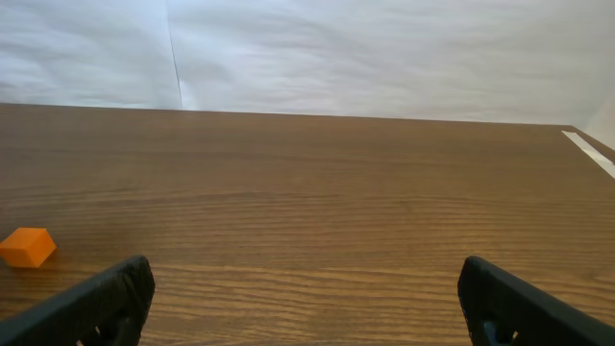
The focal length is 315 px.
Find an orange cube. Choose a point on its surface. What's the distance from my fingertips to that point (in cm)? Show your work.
Where the fingertips would meet: at (308, 269), depth ≈ 9.8 cm
Orange cube: at (26, 246), depth ≈ 28.2 cm
Ahead = object depth - fingertip depth = 28.2 - 9.8 = 18.4 cm
Right of the fingertips ≈ -25.6 cm
Down from the fingertips ≈ 3.5 cm
Distance = √(ahead² + right² + down²) = √(18.4² + (-25.6)² + 3.5²) = 31.7 cm
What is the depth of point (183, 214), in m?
0.365
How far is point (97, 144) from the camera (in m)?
0.491
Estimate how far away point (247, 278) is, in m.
0.295
